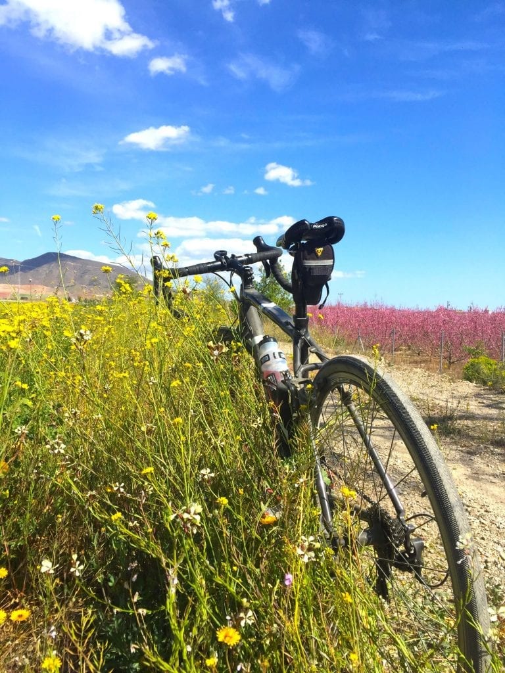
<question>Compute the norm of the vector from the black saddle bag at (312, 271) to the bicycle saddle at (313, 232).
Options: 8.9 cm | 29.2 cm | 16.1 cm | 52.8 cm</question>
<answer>8.9 cm</answer>
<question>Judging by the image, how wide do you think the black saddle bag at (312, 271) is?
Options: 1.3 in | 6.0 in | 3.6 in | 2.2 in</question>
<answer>3.6 in</answer>
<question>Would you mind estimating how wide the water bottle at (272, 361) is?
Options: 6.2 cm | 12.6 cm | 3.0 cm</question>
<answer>6.2 cm</answer>
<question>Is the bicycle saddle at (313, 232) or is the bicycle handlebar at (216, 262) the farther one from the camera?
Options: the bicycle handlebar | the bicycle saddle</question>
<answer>the bicycle handlebar</answer>
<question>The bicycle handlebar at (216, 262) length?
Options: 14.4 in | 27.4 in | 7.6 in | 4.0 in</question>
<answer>14.4 in</answer>
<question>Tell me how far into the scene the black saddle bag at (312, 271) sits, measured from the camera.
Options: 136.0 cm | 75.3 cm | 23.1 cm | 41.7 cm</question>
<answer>136.0 cm</answer>
